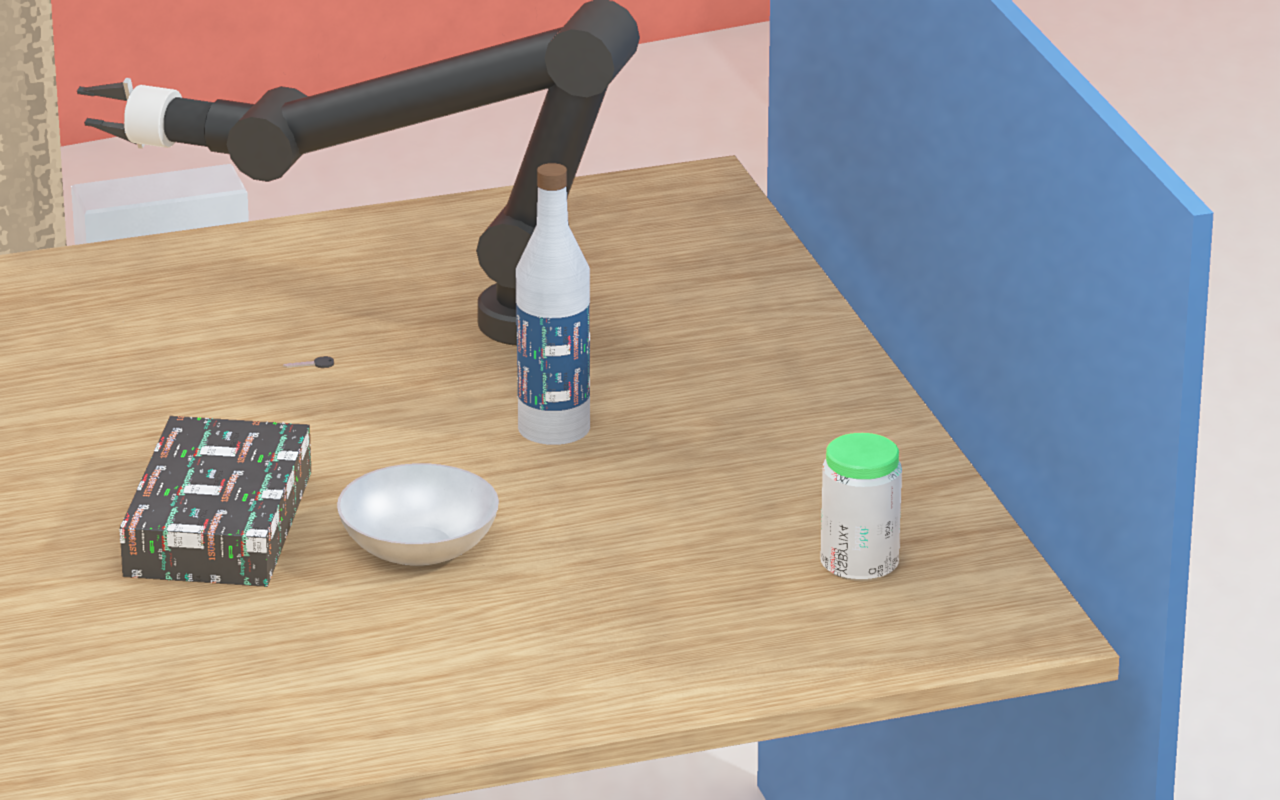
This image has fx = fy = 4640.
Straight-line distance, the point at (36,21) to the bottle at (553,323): 217 cm.
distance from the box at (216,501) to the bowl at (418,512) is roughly 21 cm
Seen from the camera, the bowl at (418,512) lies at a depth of 471 cm.
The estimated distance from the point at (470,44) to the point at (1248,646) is 213 cm.
